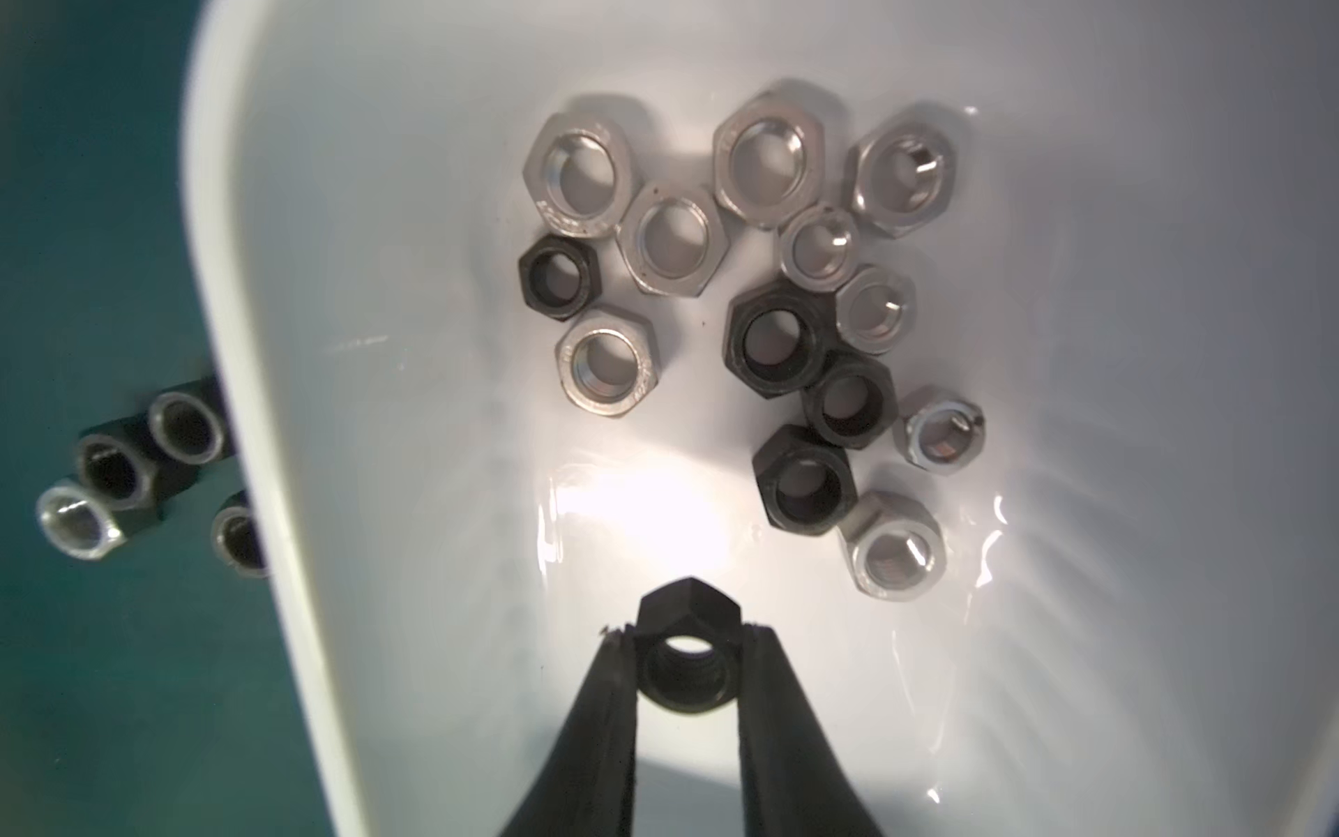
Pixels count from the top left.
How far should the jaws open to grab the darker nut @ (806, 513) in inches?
It measures about 0.9 inches.

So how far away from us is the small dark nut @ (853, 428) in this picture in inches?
I'd say 4.7 inches.

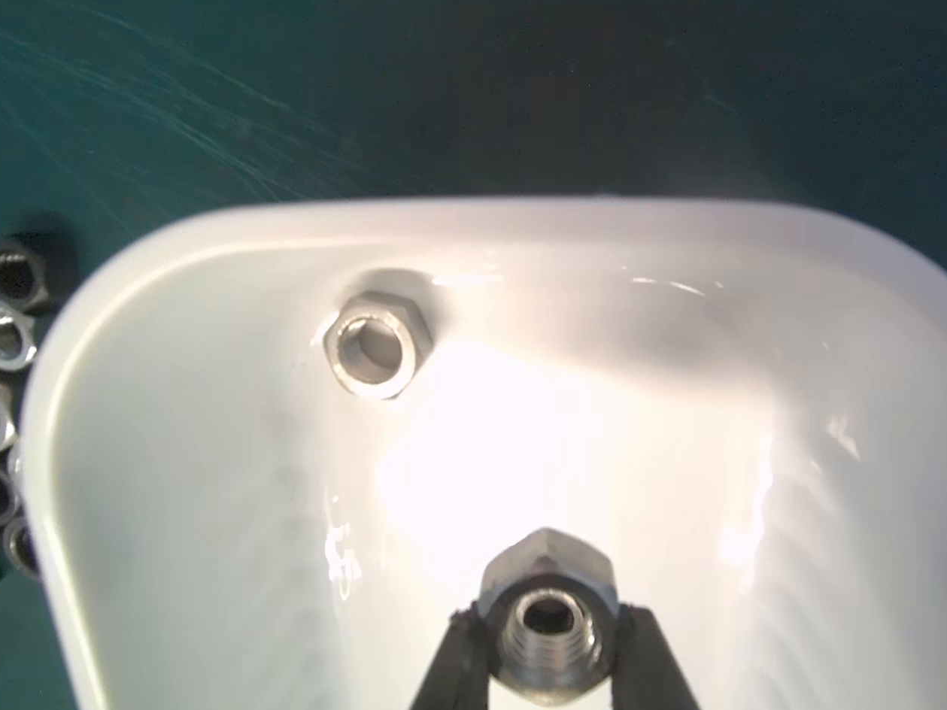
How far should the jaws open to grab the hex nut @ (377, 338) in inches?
It measures about 0.9 inches.

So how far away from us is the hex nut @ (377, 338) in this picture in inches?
I'd say 5.2 inches.

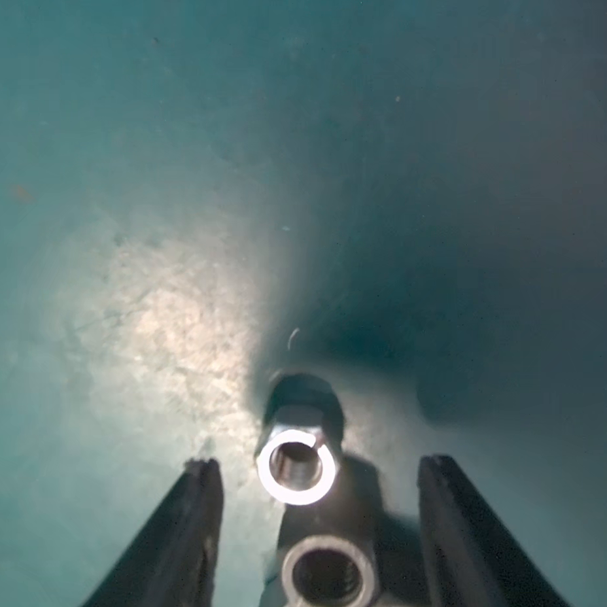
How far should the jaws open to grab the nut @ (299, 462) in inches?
It measures about 0.7 inches.

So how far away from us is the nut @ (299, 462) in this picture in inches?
I'd say 4.3 inches.

